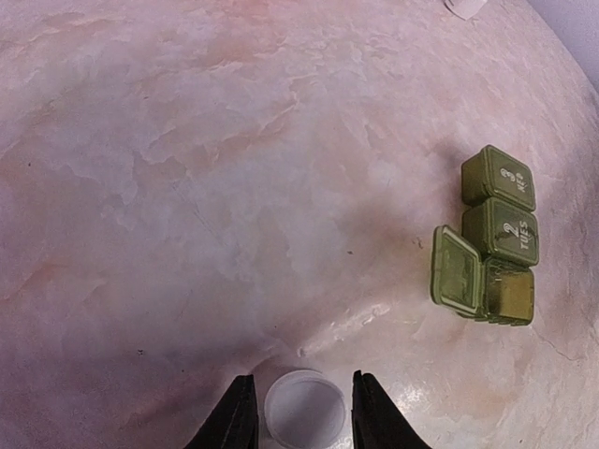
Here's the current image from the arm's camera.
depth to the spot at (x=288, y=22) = 17.2 centimeters
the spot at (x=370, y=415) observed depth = 7.4 centimeters
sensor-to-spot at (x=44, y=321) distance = 9.2 centimeters
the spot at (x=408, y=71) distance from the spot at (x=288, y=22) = 8.1 centimeters
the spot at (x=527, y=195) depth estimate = 14.7 centimeters
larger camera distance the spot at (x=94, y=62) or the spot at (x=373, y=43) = The spot at (x=373, y=43)
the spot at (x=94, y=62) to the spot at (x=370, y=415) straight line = 18.6 centimeters
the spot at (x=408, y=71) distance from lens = 18.8 centimeters
